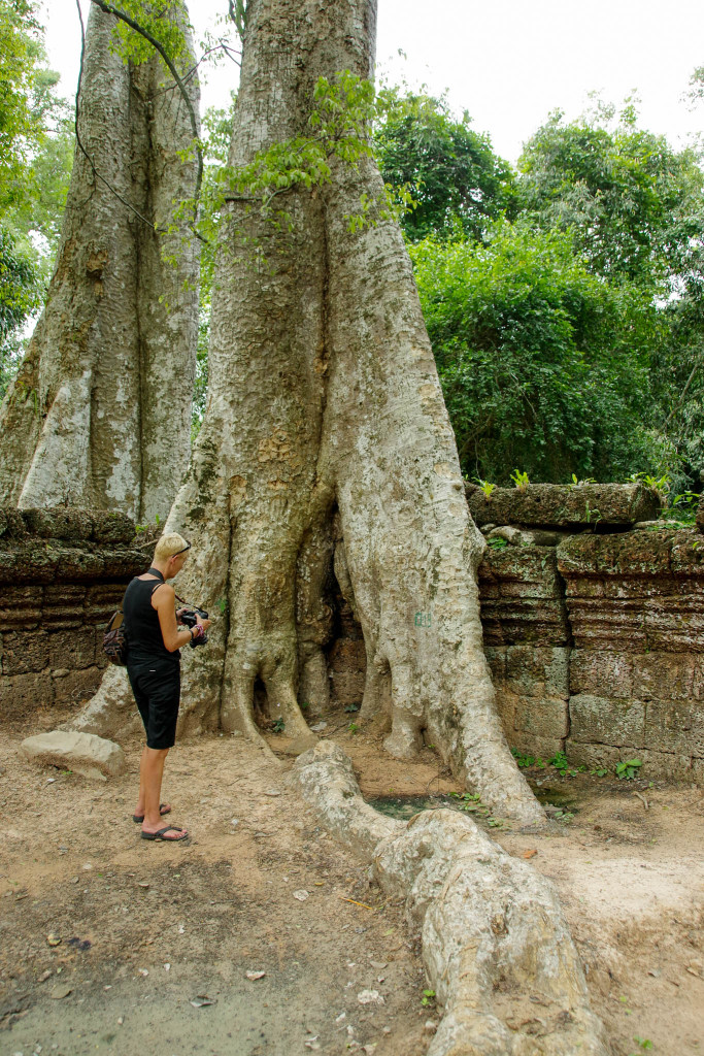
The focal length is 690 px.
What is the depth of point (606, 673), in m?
3.689
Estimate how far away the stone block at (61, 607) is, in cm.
402.7
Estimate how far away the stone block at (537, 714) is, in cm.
386.9
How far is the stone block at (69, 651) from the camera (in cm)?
409.8
